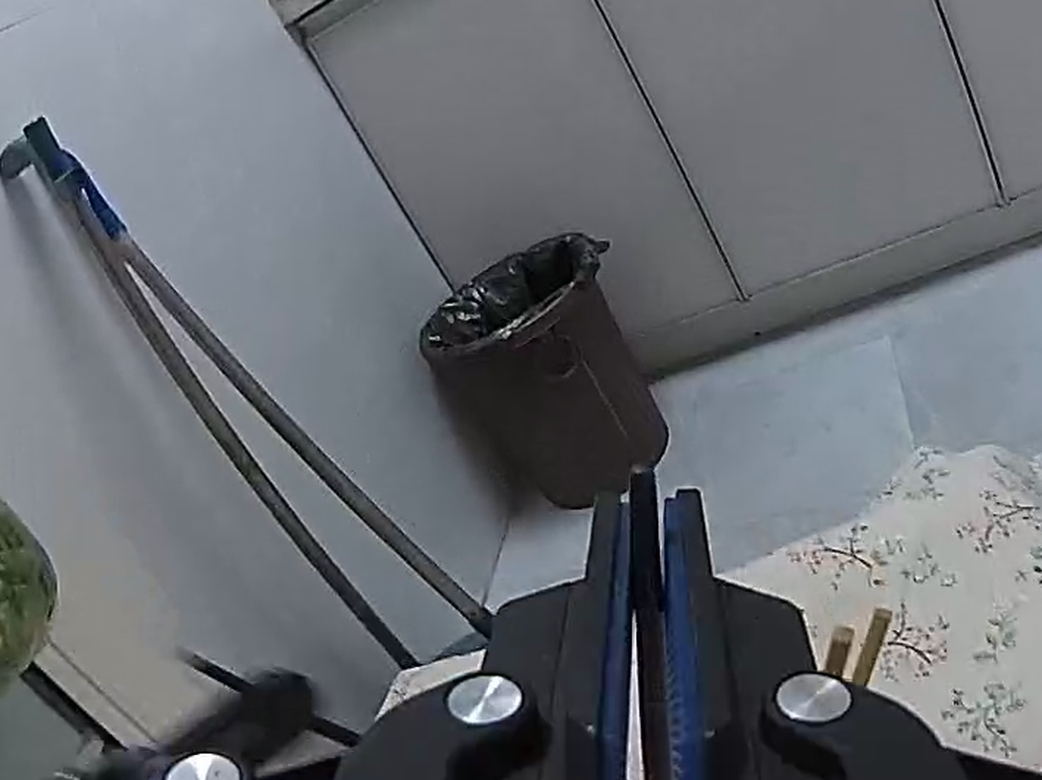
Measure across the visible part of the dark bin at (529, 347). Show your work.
Real size ~ 22.8 cm
Edge pixels: (473, 419), (626, 342)
Apparent size = sqrt((626 - 473)**2 + (419 - 342)**2) = 171 px
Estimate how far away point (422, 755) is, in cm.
6.8
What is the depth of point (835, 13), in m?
1.105
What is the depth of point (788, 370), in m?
1.291
